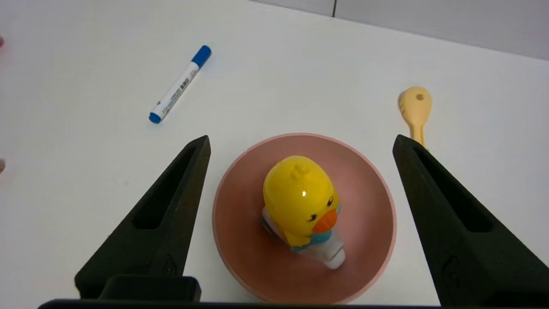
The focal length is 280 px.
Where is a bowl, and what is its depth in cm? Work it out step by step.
Position in the image: (281, 276)
Edge pixels: (212, 218), (395, 218)
Size in the image = 395 − 212 = 183 px
Real size ≈ 15.1 cm
Depth = focal length × real size / size in the image = 280 × 15.1 / 183 = 23.1 cm
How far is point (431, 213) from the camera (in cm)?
8.6
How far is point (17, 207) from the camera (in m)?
0.32
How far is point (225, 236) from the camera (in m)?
0.23
